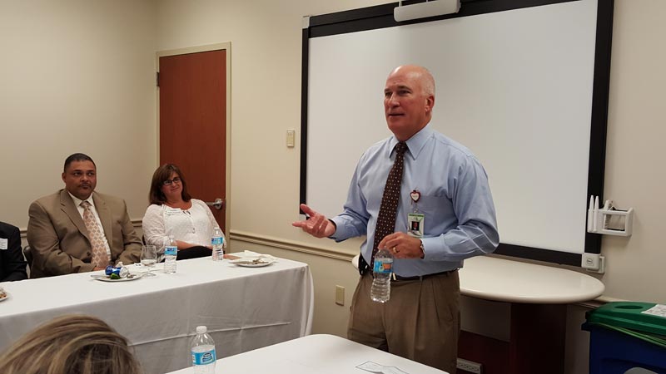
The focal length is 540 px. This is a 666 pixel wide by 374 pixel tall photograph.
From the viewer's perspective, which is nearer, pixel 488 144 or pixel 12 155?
pixel 488 144

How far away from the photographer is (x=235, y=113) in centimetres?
468

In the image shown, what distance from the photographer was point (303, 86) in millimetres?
4070

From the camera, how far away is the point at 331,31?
388 centimetres

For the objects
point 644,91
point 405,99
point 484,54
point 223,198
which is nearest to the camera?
point 405,99

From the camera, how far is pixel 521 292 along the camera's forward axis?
2336 millimetres

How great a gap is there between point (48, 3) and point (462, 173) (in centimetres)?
414

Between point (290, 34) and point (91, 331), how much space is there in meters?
3.70

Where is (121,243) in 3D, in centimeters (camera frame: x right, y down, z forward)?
(-149, 40, 377)

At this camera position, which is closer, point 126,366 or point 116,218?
point 126,366

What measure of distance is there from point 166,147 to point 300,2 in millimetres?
2114

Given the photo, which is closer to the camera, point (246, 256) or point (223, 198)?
point (246, 256)

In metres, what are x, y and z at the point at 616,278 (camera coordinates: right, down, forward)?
(1.41, 0.46, 2.66)

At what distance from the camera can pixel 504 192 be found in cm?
305

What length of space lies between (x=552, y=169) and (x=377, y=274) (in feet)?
4.53

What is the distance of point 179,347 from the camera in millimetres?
2705

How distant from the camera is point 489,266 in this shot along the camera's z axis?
115 inches

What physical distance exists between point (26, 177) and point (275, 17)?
248 centimetres

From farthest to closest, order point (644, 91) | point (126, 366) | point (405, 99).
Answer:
point (644, 91) > point (405, 99) > point (126, 366)

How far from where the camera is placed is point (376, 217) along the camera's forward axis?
2143 millimetres

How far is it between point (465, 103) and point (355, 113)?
0.86 m

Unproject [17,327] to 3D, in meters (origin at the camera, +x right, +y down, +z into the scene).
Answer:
(-1.27, 0.57, 2.16)

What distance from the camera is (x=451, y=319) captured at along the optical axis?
2.04 meters
